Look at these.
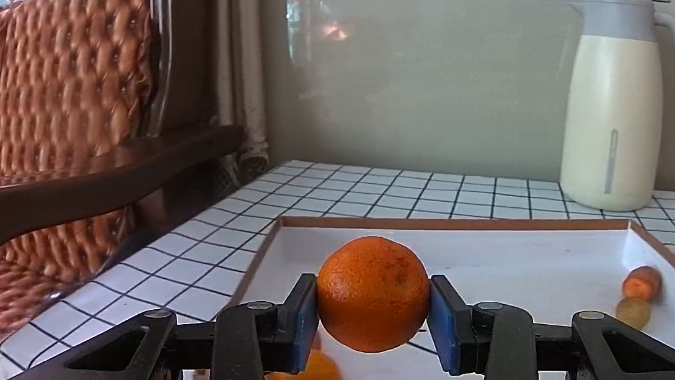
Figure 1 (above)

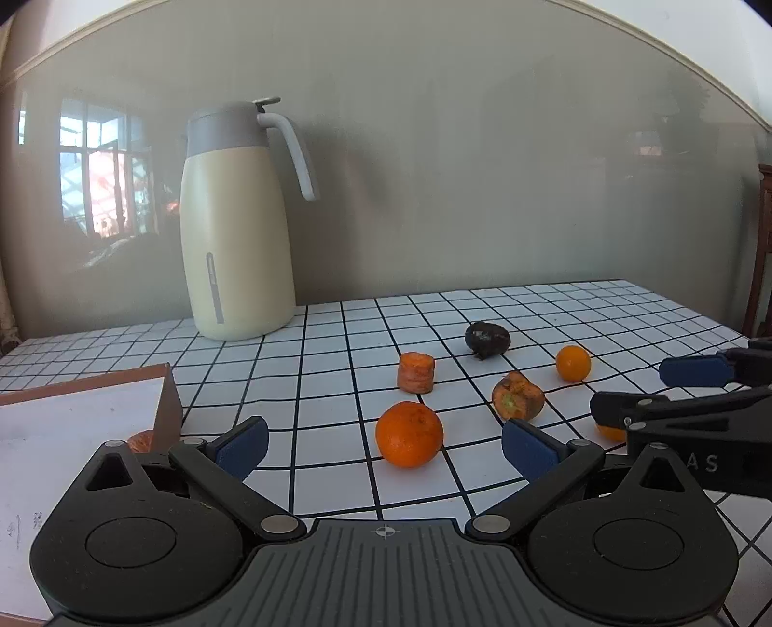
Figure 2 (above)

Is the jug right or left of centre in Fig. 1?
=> Right.
